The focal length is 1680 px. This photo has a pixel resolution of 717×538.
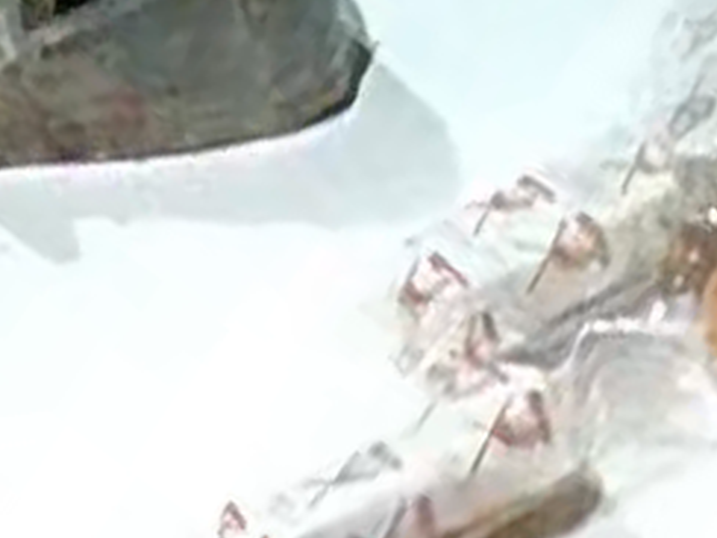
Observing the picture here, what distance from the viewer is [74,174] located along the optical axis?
77.1 cm

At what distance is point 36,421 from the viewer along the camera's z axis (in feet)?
2.293

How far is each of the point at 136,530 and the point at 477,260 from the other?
0.571ft

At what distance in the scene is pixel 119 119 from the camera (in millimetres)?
761

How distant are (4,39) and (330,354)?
0.201 metres

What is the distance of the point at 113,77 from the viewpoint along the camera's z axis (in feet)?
2.466

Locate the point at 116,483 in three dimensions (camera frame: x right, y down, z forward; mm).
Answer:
(-99, 88, 680)

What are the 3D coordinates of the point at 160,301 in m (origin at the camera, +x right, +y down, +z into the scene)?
(-0.088, 0.014, 0.743)

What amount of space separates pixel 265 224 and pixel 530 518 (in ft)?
0.621

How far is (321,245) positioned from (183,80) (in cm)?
9.8

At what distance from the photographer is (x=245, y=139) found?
0.775 m

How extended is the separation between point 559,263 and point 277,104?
6.48 inches

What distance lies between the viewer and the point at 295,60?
0.768m

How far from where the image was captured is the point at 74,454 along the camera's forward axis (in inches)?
27.11

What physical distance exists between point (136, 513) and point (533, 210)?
204 mm

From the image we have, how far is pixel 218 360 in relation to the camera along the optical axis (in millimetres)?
718

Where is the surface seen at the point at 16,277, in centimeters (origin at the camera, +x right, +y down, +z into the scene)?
(-15.5, 0.4, 75.1)

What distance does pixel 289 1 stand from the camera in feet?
2.474
